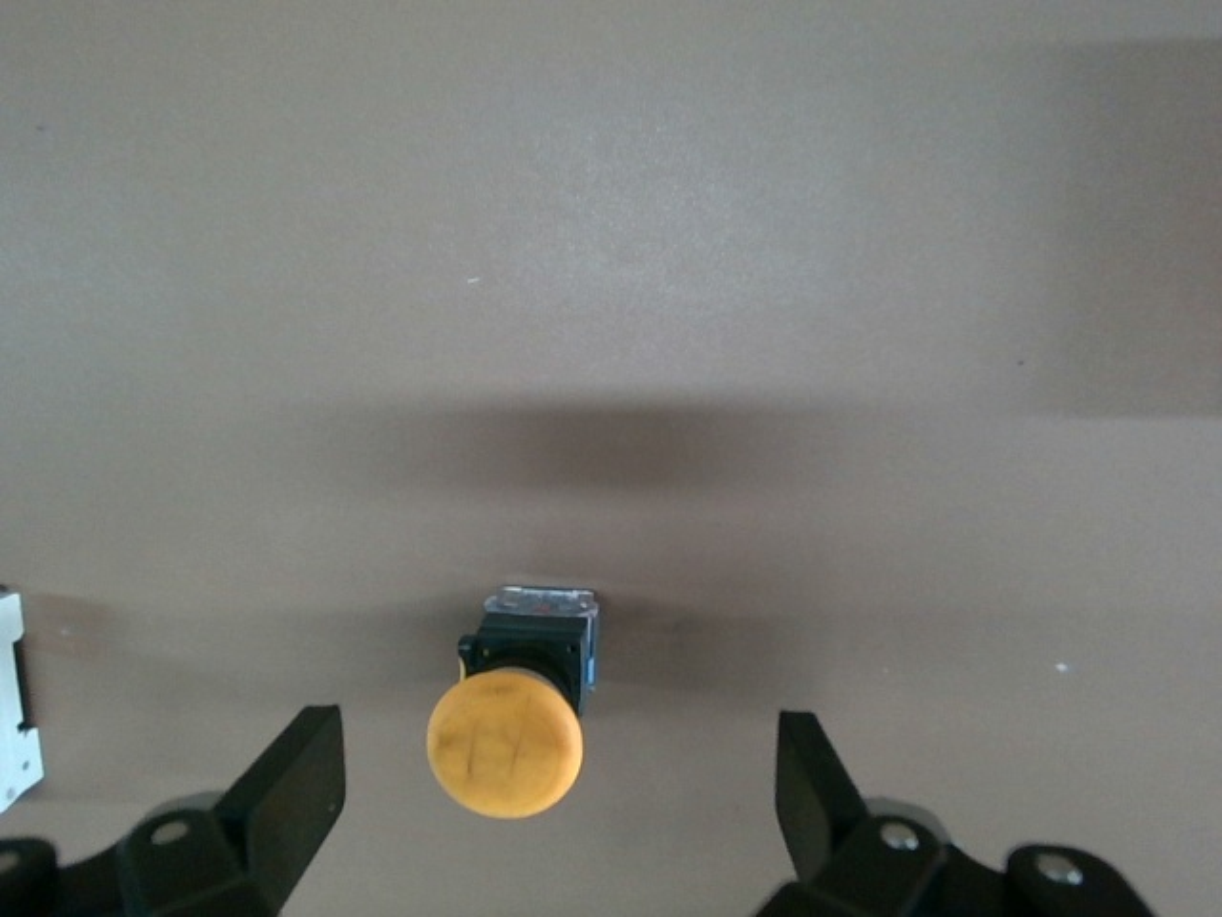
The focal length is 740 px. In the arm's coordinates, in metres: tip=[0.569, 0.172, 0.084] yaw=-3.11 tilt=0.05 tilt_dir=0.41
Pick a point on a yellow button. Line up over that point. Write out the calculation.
Yellow button: at (506, 742)
Where the gripper would land: (585, 643)
Offset right in the image ≈ -0.016 m
Offset up in the image ≈ -0.009 m
Image right, in the arm's axes = (cos(yaw), sin(yaw)) = (cos(-3.11), sin(-3.11)) = (-1.000, -0.032)
Image up, in the arm's axes = (-sin(yaw), cos(yaw)) = (0.032, -1.000)
Move = offset right · image right + offset up · image up = -0.016 · (-1.000, -0.032) + (-0.009) · (0.032, -1.000) = (0.016, 0.010) m
Target = tip + move = (0.569, 0.172) + (0.016, 0.010) = (0.585, 0.182) m
Distance to move = √(0.016² + 0.010²) = 0.019 m
Lined up before moving (within 0.02 m)? 0.019 < 0.02, so yes
